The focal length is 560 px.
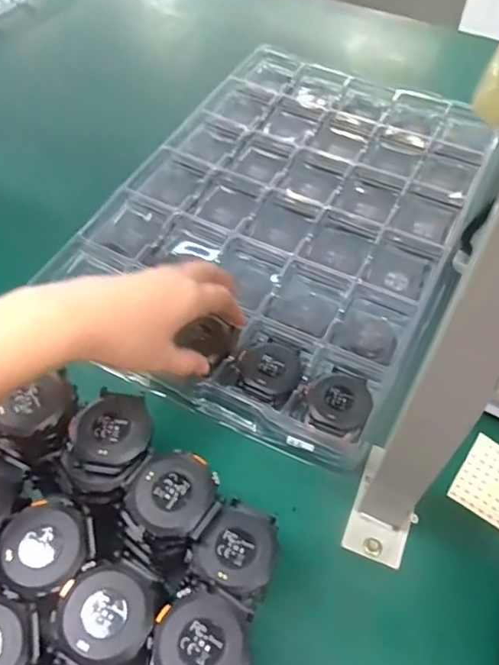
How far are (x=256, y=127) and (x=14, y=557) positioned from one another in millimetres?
480

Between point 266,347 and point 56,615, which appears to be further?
point 266,347

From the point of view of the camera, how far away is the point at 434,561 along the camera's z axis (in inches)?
14.46

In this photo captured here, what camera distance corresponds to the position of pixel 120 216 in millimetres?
529

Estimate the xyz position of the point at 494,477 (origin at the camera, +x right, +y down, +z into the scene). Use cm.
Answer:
(17.8, 10.6, 39.8)

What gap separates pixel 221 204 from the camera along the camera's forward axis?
54.5 centimetres

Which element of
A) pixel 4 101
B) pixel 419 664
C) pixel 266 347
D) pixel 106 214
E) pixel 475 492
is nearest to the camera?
pixel 419 664

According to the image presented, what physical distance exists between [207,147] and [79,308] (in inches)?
14.18

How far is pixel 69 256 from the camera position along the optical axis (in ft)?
1.620

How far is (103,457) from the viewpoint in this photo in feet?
1.076

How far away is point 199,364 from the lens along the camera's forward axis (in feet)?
1.278

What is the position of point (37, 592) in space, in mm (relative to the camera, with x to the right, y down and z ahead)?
(-109, 134, 286)

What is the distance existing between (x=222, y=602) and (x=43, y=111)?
2.827 feet

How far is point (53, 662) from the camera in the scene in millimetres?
267

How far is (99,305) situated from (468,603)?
298 millimetres

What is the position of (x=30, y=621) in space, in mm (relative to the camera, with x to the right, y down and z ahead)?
(-109, 145, 278)

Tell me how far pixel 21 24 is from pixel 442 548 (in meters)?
0.864

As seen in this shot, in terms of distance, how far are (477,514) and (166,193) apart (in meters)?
0.400

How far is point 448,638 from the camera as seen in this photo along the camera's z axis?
34.6 centimetres

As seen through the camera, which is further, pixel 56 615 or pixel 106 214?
pixel 106 214

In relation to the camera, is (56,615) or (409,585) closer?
(56,615)

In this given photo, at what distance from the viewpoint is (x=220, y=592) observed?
0.286 meters

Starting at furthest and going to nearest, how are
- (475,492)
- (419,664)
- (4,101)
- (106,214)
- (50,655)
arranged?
1. (4,101)
2. (106,214)
3. (475,492)
4. (419,664)
5. (50,655)
